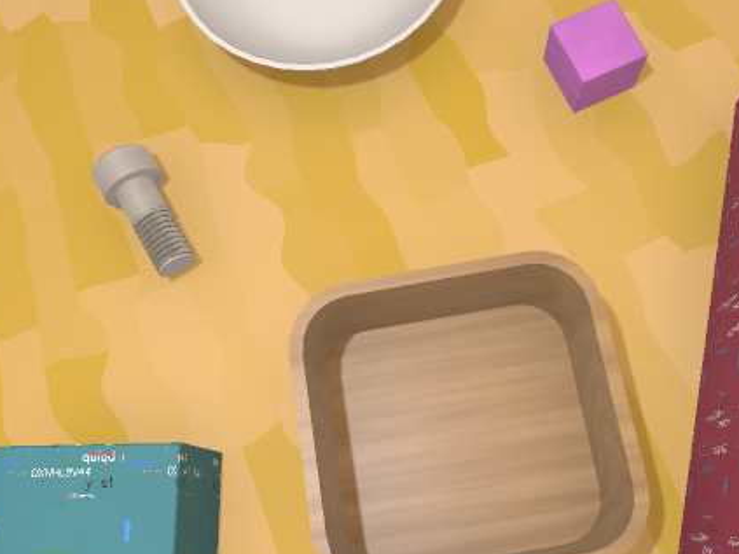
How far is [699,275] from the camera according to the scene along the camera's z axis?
0.41m

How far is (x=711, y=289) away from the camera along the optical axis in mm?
406

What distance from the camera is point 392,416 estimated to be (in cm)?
40.2

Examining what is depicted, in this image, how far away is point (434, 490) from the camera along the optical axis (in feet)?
1.28

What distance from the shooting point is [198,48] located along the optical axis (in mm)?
466

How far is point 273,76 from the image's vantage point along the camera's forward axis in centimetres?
45.8

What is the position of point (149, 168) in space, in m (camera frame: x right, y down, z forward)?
(-0.109, -0.054, 0.422)

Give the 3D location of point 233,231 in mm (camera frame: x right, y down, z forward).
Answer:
(-70, -23, 436)

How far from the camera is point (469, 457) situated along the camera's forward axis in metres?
0.39

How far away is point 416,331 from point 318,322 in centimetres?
7.1

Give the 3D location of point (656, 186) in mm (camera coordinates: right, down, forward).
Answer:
(144, -46, 423)

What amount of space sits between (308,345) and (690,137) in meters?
0.23

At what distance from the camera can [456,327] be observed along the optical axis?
0.41m

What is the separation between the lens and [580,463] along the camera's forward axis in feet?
1.27
